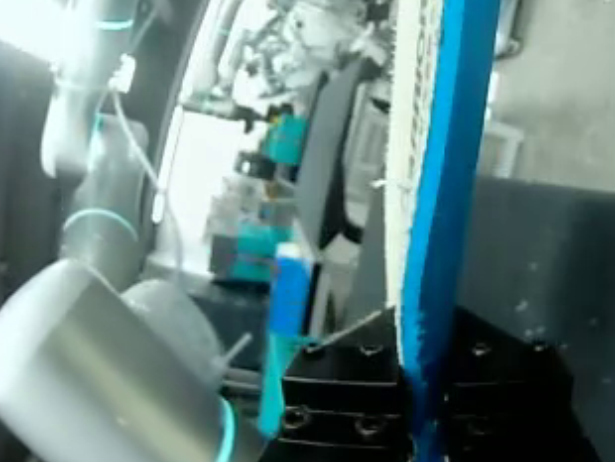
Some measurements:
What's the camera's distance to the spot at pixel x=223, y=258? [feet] About 7.1 ft from the camera.
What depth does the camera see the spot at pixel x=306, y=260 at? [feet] Roughly 5.6 ft.
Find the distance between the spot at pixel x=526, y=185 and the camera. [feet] The camera is 1.2 ft from the spot at pixel x=526, y=185.
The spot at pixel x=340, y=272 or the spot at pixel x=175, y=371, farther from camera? The spot at pixel x=340, y=272 is deeper.
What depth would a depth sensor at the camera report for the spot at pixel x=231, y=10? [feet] I'd say 4.4 ft.
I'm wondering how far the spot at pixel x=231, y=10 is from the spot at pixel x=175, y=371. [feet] I get 4.7 ft.
